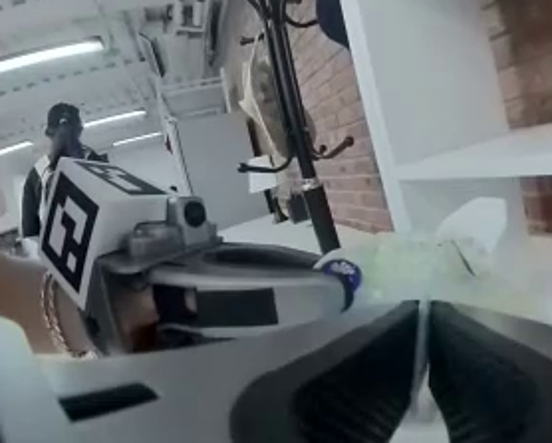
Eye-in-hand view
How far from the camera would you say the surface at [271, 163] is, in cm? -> about 162.9 cm
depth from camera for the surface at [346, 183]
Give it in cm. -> about 114.8 cm
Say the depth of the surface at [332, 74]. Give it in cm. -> about 97.6 cm
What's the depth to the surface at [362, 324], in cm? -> about 9.6 cm
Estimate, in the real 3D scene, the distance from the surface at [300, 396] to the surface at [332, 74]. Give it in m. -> about 1.076 m
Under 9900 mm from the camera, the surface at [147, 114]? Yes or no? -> yes
